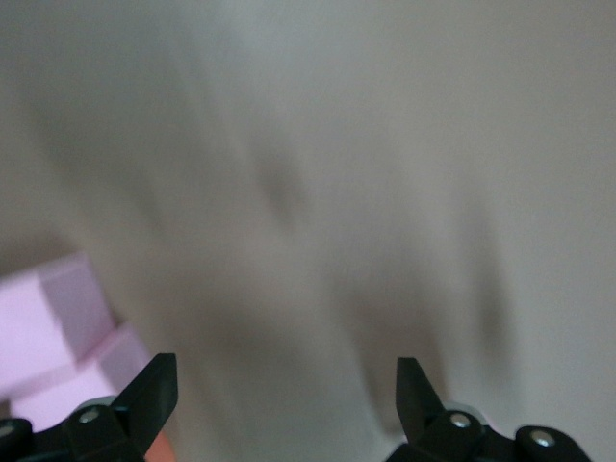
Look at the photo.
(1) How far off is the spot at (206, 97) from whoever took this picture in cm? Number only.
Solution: 26.4
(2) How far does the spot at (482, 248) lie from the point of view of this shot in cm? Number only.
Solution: 30.0
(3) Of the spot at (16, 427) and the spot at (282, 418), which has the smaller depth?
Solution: spot at (16, 427)
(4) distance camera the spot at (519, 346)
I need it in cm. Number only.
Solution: 31.7
